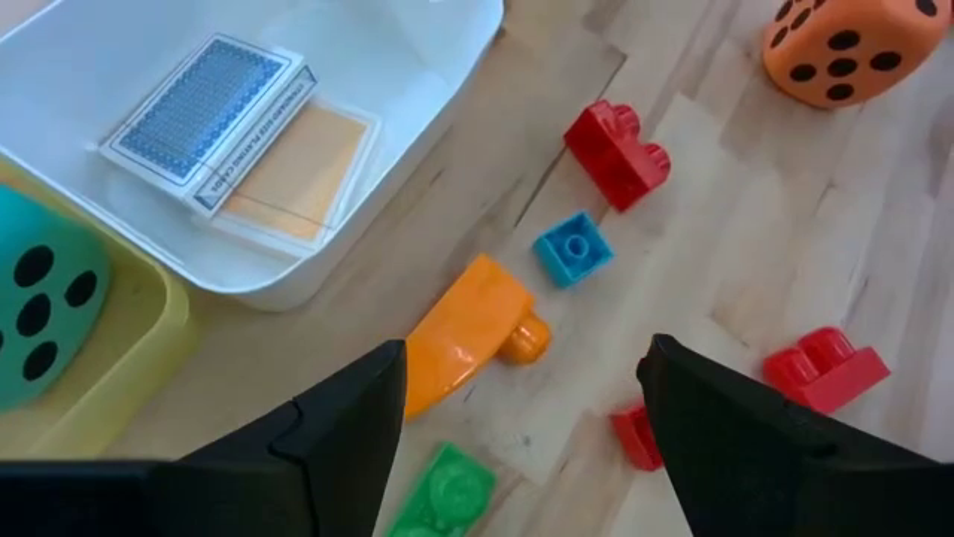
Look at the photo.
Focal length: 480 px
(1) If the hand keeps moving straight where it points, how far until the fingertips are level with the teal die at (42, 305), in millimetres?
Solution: About 76mm along the axis.
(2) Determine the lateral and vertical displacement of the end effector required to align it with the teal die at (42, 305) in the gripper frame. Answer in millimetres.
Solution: Move 184mm left and 21mm down.
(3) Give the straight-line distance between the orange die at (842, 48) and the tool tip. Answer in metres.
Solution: About 0.362m straight-line.
